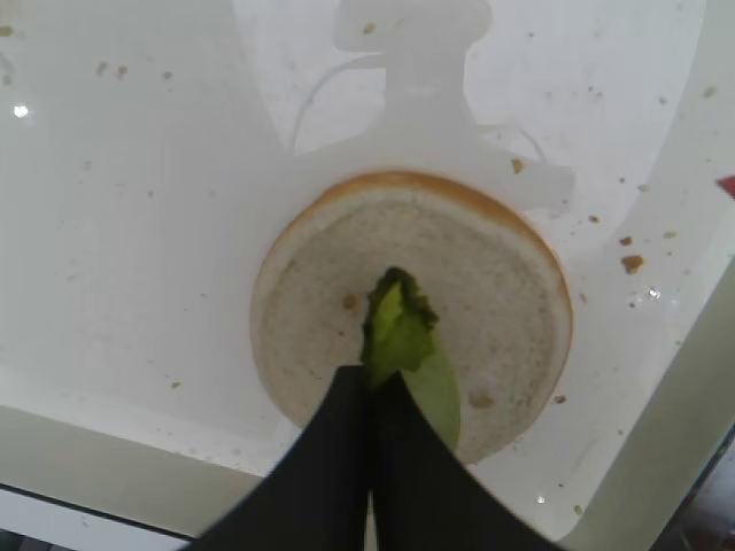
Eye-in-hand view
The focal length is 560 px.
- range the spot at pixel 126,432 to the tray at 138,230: 7.8 centimetres.
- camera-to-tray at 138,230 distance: 16.9 centimetres.
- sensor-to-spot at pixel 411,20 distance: 14.3 centimetres.
